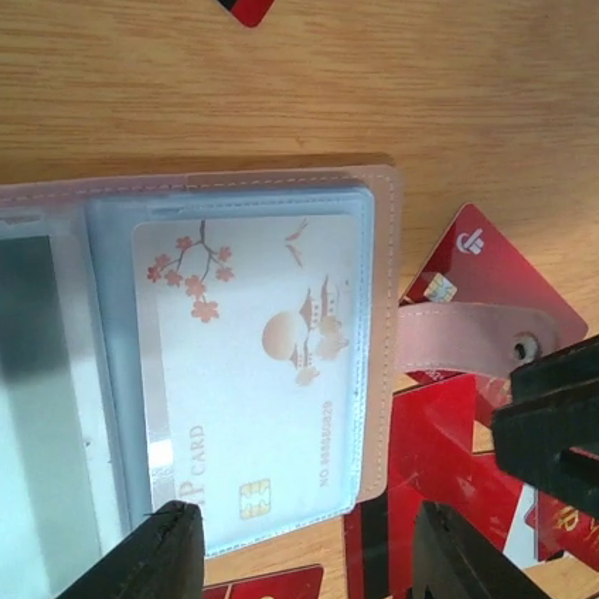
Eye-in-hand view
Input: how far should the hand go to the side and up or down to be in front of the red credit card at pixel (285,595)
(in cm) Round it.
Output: 1 cm to the left, 9 cm down.
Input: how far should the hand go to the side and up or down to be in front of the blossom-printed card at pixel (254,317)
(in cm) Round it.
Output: 1 cm to the left, 2 cm up.
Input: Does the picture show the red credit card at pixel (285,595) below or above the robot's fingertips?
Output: Below.
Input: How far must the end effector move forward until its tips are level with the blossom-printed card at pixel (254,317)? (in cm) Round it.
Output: 5 cm.
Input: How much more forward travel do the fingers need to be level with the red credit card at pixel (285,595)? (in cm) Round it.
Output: 6 cm.
